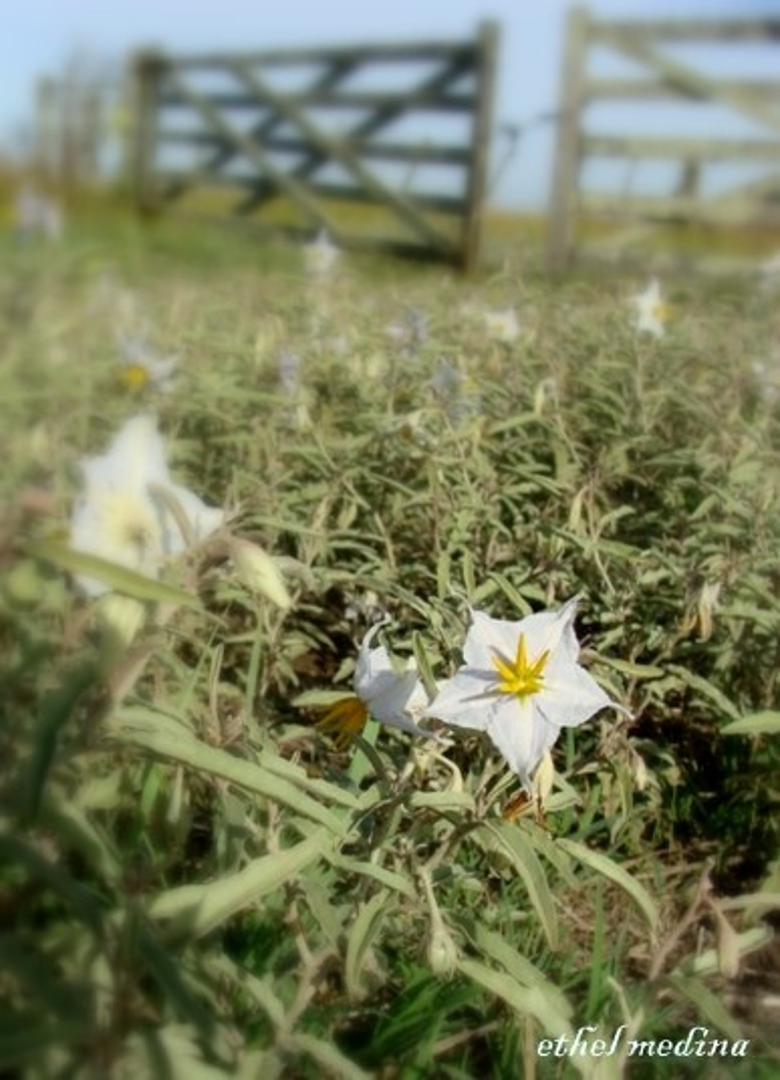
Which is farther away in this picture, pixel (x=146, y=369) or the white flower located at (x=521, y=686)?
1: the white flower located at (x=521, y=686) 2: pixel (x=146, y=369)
2
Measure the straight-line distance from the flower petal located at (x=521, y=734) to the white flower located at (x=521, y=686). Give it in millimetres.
9mm
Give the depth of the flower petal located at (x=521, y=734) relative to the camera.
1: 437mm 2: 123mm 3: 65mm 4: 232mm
1
